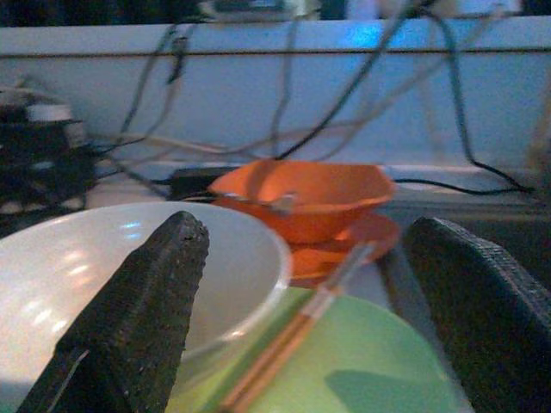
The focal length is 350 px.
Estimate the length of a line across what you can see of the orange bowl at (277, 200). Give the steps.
Real size: about 14.9 cm
Edge pixels: (217, 199), (379, 204)
Size in the image = sqrt((379 - 217)^2 + (204 - 199)^2) = 162 px
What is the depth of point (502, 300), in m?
0.064
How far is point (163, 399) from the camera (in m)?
0.069
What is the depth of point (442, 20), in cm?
42.5
